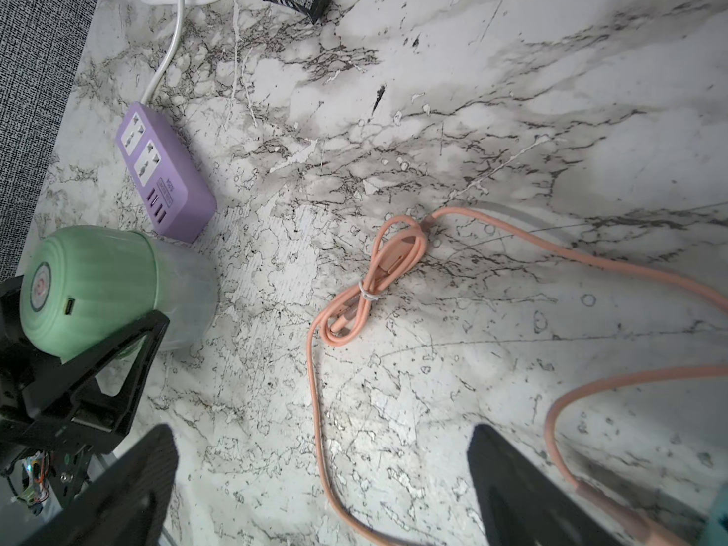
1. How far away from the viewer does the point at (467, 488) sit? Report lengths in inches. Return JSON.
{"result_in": 7.2}
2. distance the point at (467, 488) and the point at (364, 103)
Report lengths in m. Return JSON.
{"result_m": 0.231}
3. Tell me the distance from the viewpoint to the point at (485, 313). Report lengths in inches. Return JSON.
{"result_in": 7.5}
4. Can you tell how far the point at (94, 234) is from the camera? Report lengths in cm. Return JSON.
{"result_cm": 20.3}
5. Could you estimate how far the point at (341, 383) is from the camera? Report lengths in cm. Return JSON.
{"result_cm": 21.9}
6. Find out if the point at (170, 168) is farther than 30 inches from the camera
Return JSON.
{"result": false}
